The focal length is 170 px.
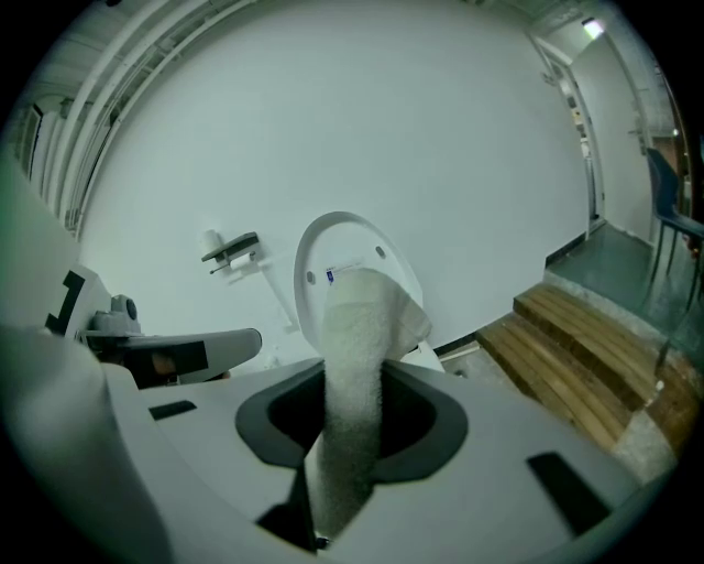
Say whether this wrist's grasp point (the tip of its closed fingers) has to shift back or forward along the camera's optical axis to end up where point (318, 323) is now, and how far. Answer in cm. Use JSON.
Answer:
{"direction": "forward", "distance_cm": 49.4}

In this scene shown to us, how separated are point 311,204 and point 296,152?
9.29 inches

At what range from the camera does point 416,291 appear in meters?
0.534

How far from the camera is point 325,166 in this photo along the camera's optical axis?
606 mm

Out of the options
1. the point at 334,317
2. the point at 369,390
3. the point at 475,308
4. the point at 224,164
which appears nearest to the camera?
the point at 369,390

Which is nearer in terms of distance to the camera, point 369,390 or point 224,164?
point 369,390

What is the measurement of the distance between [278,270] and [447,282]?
847 mm

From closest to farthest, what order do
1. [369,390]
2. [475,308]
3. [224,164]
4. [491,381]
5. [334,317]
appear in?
[369,390], [334,317], [224,164], [491,381], [475,308]

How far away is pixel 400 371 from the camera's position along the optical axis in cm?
7.7

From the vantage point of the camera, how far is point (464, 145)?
1.880 ft

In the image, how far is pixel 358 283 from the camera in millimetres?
102

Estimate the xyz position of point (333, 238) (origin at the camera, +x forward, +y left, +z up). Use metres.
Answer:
(0.577, 0.068, 0.140)

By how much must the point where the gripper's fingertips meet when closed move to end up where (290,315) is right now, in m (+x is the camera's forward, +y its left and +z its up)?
(0.720, 0.317, -0.144)

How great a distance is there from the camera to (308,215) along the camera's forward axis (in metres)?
0.669

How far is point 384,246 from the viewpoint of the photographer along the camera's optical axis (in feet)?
1.858

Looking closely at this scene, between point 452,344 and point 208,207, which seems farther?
point 452,344

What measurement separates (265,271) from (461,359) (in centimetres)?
122.4

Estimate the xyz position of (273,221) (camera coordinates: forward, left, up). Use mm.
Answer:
(671, 351, 247)

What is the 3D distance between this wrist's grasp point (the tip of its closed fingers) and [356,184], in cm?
68.9

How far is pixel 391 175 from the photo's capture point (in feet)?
2.055

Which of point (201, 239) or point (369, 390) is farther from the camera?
point (201, 239)

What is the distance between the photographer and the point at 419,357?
1.740 feet

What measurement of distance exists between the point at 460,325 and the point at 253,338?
1.102 m

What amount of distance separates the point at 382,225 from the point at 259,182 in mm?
575

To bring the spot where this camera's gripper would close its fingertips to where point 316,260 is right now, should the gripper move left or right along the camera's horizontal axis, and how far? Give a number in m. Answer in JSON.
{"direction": "left", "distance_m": 0.124}

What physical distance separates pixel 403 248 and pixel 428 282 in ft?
0.746

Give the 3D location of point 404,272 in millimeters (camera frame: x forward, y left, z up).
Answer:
(562, -178, 19)
